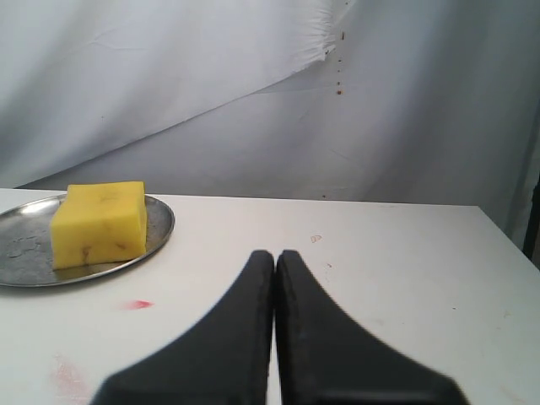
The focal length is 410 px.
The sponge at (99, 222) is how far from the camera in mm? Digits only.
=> 507
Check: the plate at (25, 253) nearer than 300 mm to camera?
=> No
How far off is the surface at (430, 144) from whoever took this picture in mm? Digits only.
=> 952
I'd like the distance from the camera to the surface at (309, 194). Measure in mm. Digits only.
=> 1012
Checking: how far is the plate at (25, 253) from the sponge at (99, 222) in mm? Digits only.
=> 122
